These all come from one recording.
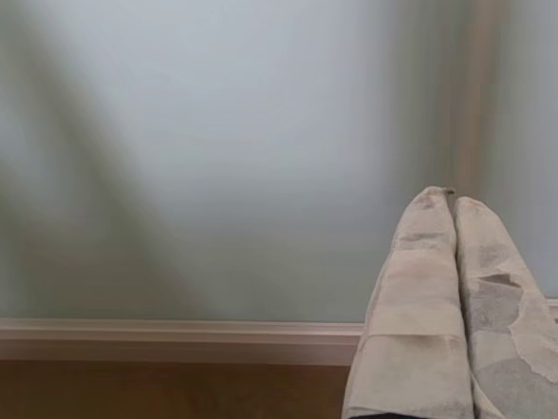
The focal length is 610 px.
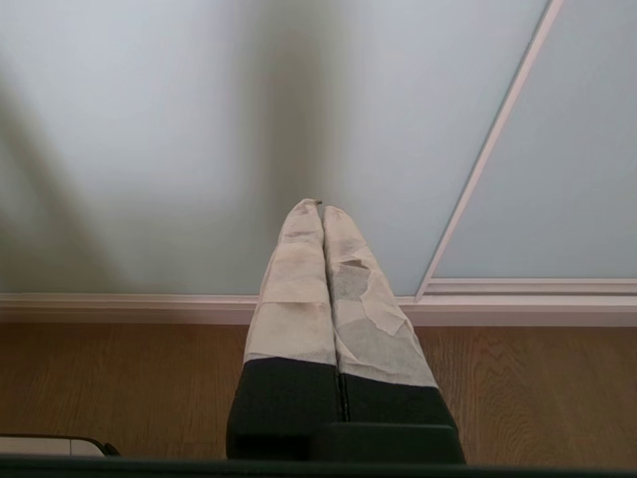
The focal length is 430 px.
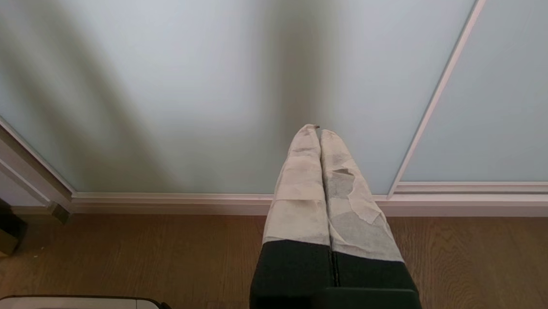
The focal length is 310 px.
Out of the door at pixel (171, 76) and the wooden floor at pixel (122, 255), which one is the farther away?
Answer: The wooden floor
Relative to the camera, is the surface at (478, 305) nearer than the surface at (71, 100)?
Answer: No
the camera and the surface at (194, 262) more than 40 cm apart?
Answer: Yes
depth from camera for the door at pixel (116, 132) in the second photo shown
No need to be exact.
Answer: Roughly 47 cm
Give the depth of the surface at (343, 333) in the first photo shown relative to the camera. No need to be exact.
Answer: Roughly 79 cm
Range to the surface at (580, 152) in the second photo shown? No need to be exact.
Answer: Roughly 55 cm
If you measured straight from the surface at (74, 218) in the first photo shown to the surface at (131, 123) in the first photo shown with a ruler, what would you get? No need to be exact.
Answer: Roughly 16 cm
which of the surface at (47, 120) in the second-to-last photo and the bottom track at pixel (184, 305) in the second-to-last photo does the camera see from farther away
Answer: The bottom track at pixel (184, 305) in the second-to-last photo
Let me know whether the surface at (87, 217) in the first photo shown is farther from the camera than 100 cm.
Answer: No
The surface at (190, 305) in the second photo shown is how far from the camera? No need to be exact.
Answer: Roughly 78 cm
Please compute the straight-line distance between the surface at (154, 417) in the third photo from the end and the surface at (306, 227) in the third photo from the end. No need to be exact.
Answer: Roughly 37 cm
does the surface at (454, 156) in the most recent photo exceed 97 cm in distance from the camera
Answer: No
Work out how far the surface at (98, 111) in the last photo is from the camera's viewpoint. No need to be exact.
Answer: Roughly 57 cm
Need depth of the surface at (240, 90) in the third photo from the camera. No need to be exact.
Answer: Roughly 52 cm
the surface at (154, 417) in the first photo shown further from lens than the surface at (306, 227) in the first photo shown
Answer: Yes
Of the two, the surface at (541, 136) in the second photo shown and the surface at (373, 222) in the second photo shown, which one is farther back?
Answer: The surface at (373, 222) in the second photo shown
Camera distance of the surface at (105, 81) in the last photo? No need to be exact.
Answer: Roughly 52 cm
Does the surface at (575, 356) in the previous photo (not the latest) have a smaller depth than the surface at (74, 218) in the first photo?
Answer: No
